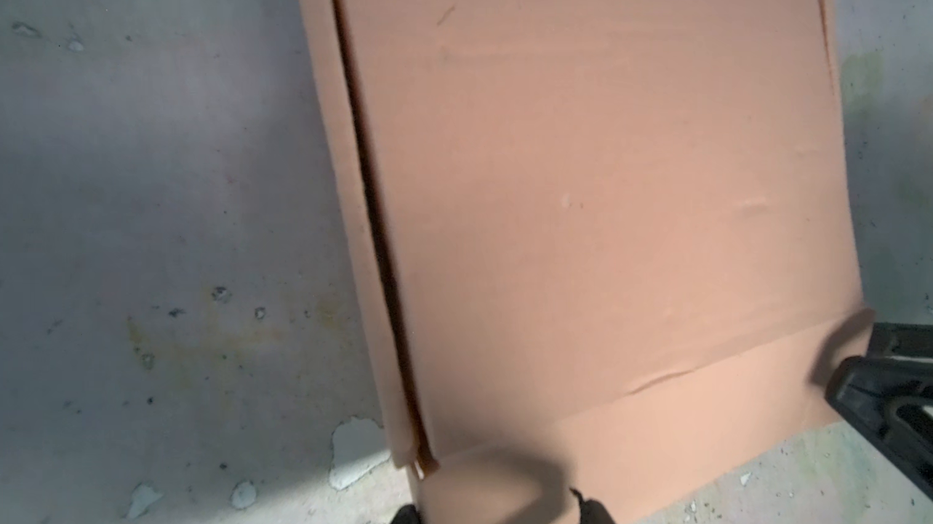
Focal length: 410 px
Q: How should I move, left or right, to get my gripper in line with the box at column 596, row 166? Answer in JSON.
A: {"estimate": "right"}
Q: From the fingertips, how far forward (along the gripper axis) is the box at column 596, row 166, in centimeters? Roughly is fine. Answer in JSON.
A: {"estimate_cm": 4}
